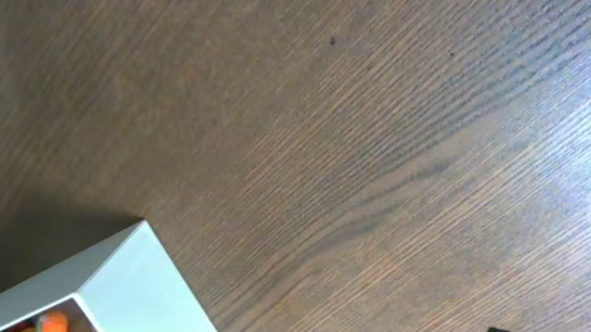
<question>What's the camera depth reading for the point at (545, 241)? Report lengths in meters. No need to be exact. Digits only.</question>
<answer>0.29</answer>
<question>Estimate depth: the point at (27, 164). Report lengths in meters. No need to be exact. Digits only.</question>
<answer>0.29</answer>
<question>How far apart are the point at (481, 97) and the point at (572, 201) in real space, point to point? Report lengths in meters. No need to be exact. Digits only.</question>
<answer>0.08</answer>
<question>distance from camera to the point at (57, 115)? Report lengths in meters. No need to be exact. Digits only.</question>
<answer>0.28</answer>
